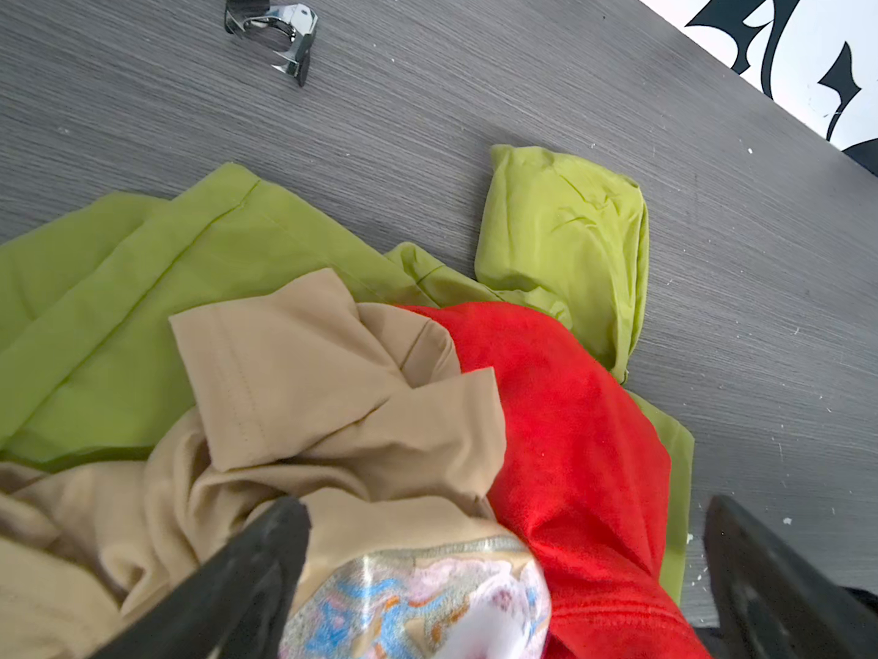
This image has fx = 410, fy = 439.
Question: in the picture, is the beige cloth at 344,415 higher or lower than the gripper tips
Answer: Higher.

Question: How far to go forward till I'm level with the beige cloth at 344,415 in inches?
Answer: 2.5 inches.

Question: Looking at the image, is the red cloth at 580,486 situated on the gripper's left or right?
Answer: Right.

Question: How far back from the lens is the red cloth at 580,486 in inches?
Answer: 7.5 inches.

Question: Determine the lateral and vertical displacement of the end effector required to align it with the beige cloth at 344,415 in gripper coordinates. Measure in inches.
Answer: 2.4 inches to the left, 1.0 inches down.

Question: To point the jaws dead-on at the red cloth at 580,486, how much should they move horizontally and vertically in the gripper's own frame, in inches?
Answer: 1.5 inches to the right, 2.9 inches down.

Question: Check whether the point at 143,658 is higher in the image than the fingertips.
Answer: No.

